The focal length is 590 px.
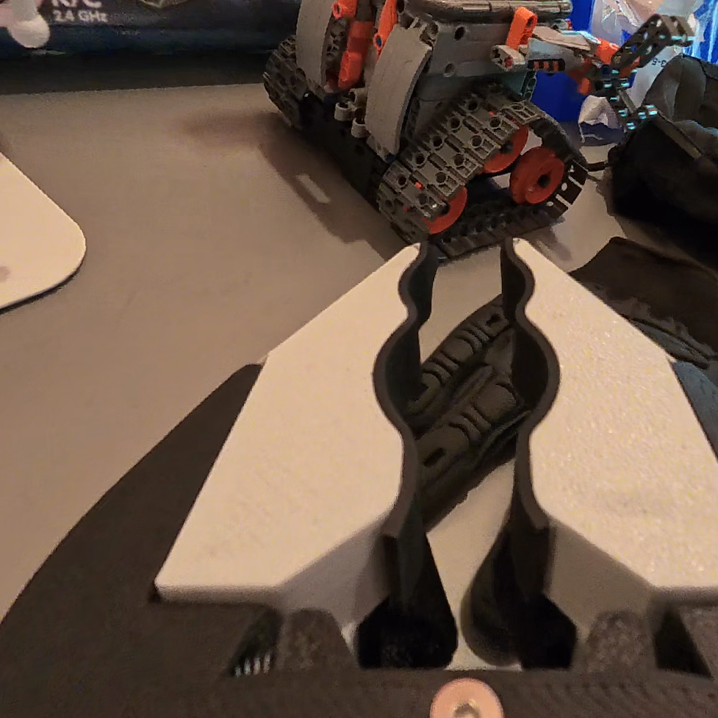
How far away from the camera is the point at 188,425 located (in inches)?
3.55

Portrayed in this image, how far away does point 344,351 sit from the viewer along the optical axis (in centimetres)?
9.9

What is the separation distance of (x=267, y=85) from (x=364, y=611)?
33.4cm

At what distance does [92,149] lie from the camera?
1.042ft

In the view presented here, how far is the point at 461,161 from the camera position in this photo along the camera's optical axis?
269mm

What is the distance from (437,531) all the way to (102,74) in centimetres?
32.2

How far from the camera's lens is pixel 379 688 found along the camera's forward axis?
2.14 inches

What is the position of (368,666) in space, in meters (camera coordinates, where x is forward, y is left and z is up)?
(0.181, -0.006, -0.087)

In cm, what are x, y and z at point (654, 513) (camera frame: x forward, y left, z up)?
(6.7, -3.6, -1.8)

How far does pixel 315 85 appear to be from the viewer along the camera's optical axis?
1.031ft

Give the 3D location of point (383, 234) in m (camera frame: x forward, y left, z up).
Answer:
(0.311, -0.016, 0.068)

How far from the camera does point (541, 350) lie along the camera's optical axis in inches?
3.70

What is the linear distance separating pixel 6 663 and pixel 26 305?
0.688 ft

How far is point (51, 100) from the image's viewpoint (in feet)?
1.108

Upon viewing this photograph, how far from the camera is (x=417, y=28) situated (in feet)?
0.799
